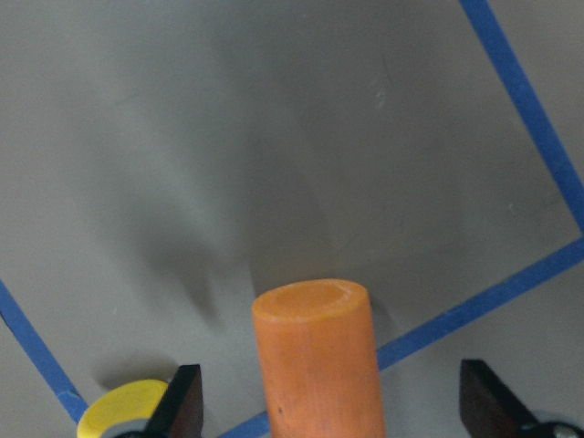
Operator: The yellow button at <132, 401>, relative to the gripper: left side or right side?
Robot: Left, as far as I can tell.
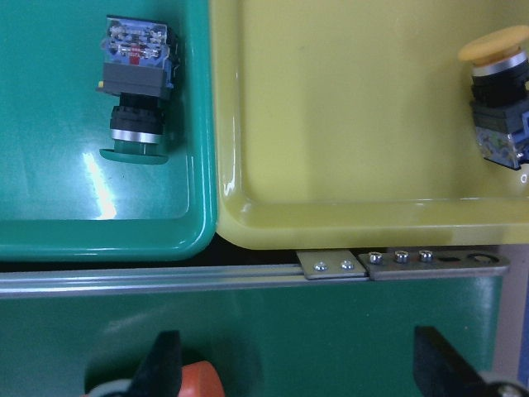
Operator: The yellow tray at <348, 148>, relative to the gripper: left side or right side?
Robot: Right, as far as I can tell.
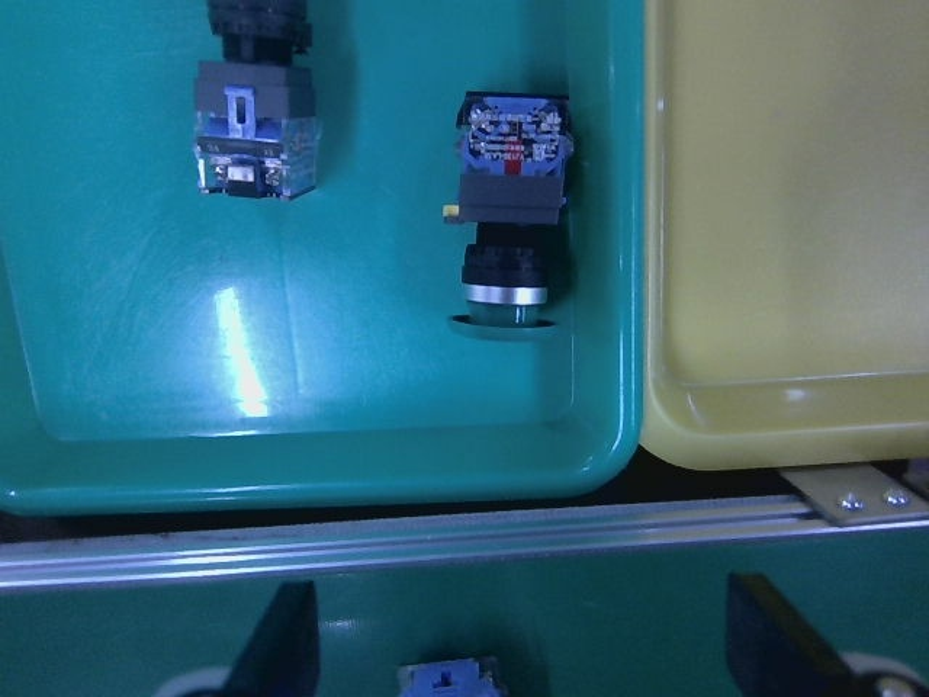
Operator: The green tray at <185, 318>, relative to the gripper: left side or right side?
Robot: Left, as far as I can tell.
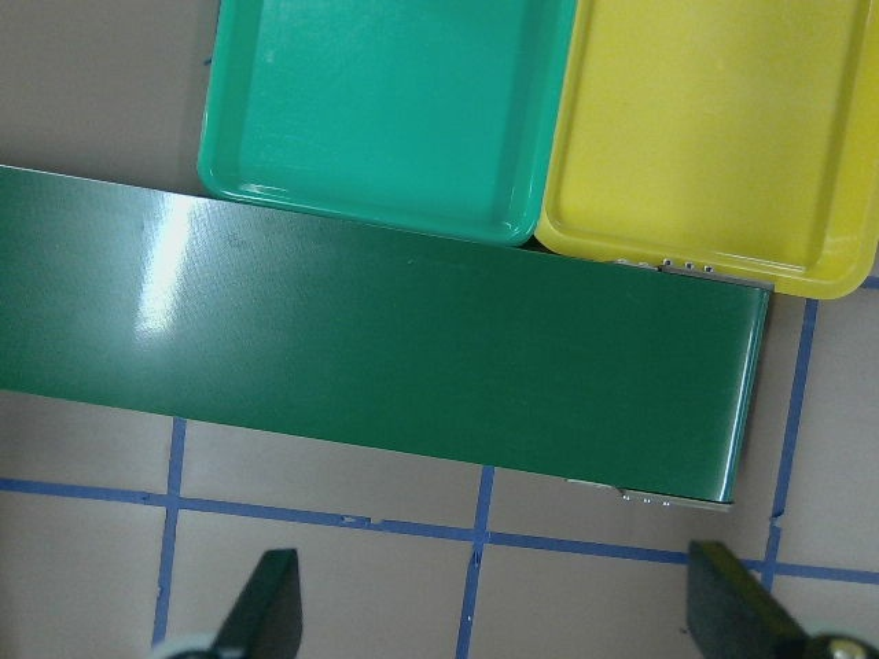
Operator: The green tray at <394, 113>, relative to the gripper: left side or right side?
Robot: Left, as far as I can tell.
